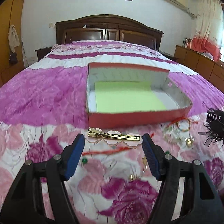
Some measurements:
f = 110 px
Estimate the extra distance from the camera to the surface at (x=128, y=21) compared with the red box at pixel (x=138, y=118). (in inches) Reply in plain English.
Close to 46.3 inches.

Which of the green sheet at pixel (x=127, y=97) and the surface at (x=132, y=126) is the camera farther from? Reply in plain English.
That would be the green sheet at pixel (x=127, y=97).

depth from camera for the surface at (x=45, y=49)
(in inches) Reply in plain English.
About 49.5 inches.

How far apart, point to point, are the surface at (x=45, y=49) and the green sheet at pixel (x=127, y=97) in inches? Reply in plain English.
It's about 69.9 inches.

